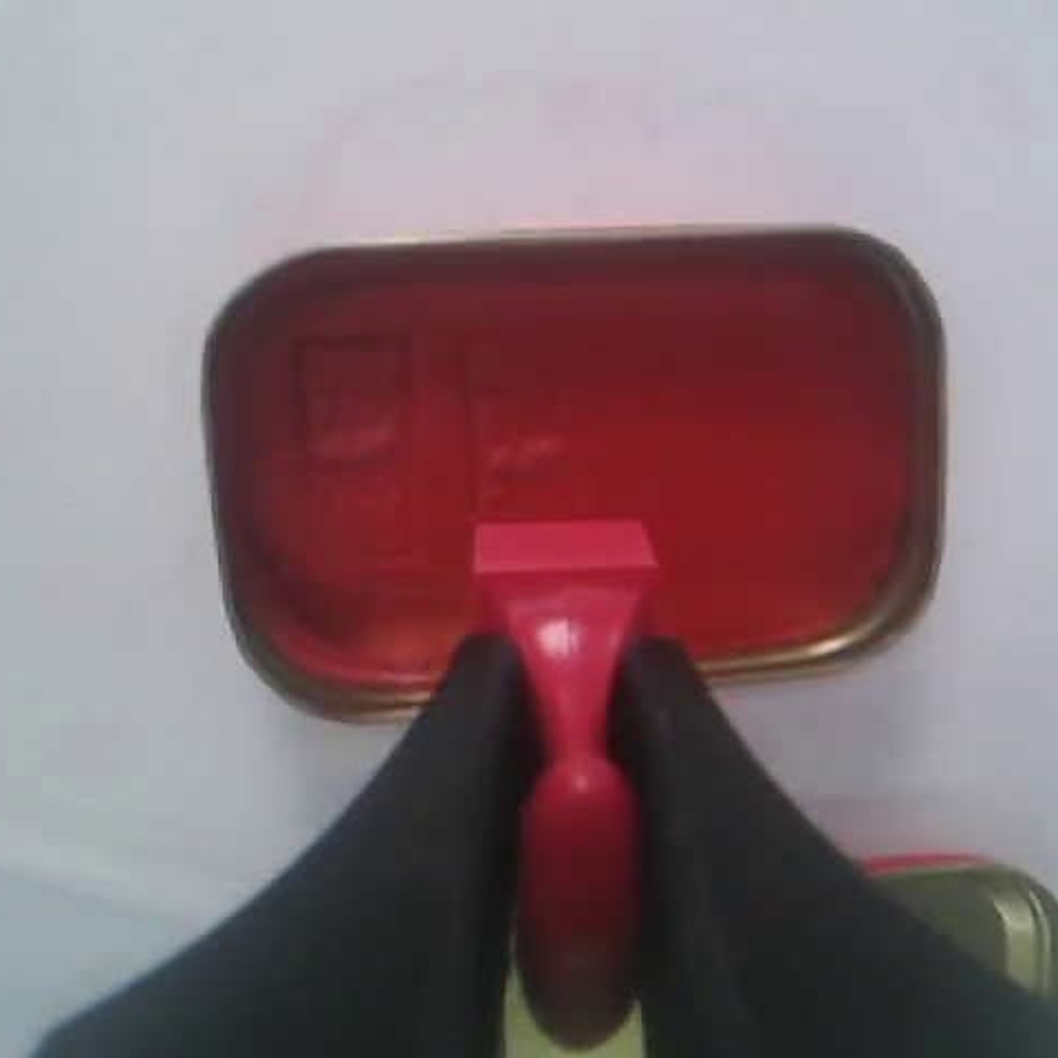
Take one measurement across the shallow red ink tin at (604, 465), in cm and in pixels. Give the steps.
True size ≈ 13.9 cm
Edge pixels: (213, 492), (943, 443)
Size in pixels = √((943 - 213)² + (492 - 443)²) = 732 px
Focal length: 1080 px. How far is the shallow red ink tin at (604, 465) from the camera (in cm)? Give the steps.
Depth = focal length · true size / size in pixels = 1080 · 13.9 / 732 = 20.5 cm
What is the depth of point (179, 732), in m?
0.208
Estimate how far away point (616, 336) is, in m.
0.204
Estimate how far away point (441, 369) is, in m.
0.199
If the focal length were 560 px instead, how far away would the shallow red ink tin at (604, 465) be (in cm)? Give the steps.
Depth = focal length · true size / size in pixels = 560 · 13.9 / 732 = 10.6 cm
